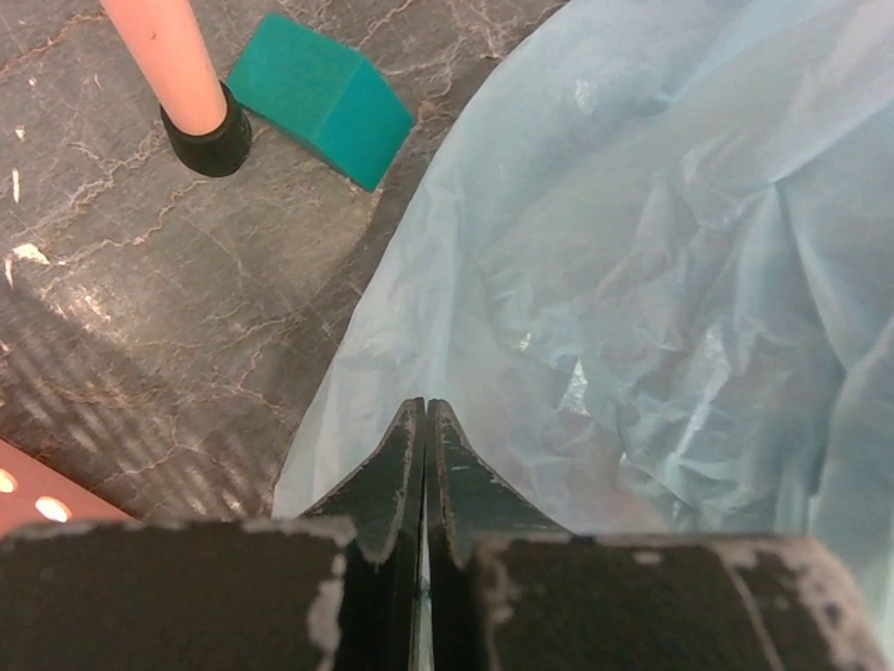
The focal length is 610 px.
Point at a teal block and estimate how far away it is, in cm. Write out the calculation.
Pixel: (303, 80)
Edge pixels: (248, 43), (399, 146)
Span in the image = sqrt((399 - 248)**2 + (146 - 43)**2) = 183 px
Actual span ~ 4.8 cm
Distance = focal length * actual span / span in the image = 610 * 4.8 / 183 = 16.0 cm
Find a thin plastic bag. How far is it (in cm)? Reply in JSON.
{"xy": [693, 287], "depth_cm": 17.9}
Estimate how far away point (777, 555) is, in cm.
3.2
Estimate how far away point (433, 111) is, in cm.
18.1
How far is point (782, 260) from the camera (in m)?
0.173
